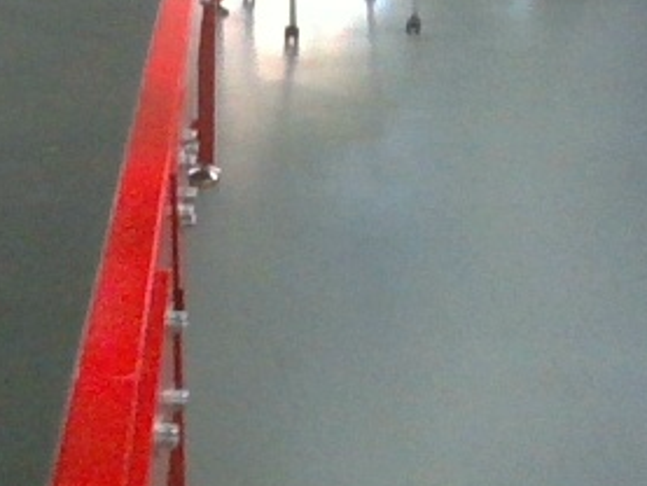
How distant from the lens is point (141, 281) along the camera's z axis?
50.9cm

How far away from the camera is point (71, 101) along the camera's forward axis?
0.72 m

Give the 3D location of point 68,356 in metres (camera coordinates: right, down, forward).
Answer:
(-0.124, 0.055, 0.445)

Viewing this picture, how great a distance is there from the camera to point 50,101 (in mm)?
721

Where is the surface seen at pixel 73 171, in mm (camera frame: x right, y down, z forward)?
(-170, -49, 622)

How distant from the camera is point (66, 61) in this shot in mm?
797

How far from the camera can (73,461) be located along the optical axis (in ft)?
1.25

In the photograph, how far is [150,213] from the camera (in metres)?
0.58

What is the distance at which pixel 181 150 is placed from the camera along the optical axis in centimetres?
67.8

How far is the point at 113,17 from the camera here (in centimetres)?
89.6

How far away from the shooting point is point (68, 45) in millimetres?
830
